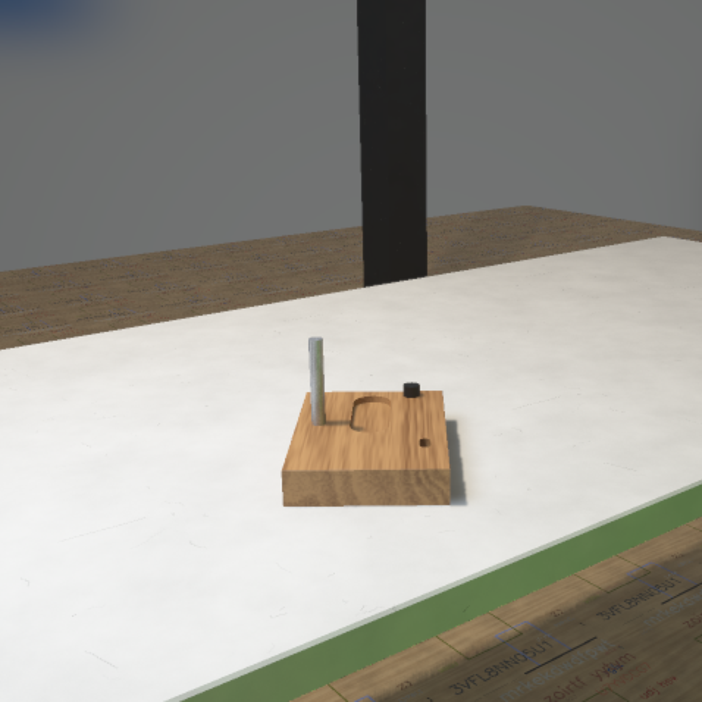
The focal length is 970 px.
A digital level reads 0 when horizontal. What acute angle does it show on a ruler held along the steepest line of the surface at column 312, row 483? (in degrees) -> roughly 90°
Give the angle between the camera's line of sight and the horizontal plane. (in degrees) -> roughly 16°
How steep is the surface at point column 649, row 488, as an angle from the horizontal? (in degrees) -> roughly 0°
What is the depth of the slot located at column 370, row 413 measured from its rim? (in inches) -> roughly 0.2 in
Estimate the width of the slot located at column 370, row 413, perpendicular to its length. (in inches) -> roughly 1.2 in
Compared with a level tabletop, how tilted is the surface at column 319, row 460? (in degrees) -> roughly 0°
